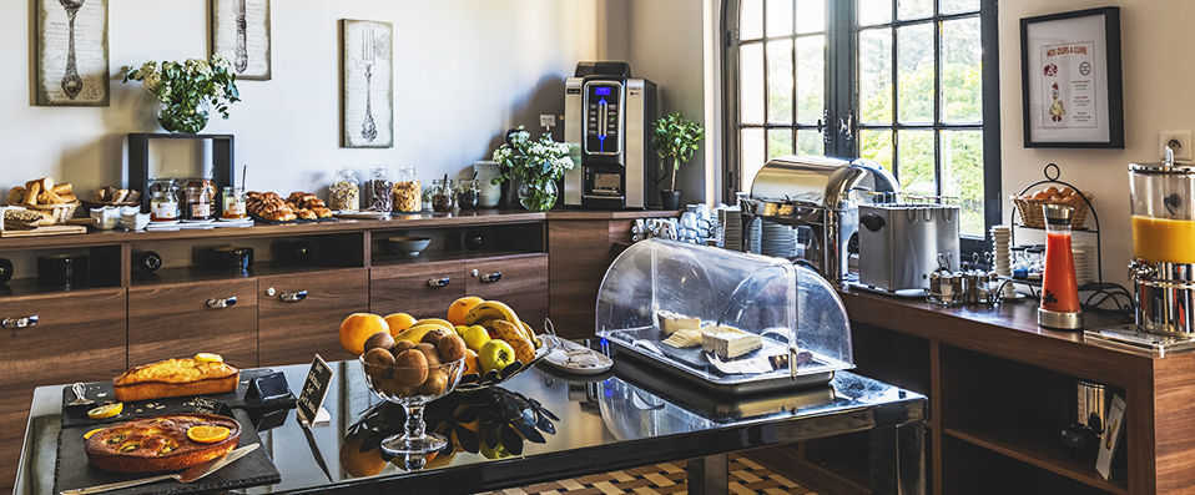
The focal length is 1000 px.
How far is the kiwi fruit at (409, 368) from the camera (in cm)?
155.9
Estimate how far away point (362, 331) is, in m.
1.98
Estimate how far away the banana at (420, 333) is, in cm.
183.3
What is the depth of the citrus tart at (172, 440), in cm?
149.5
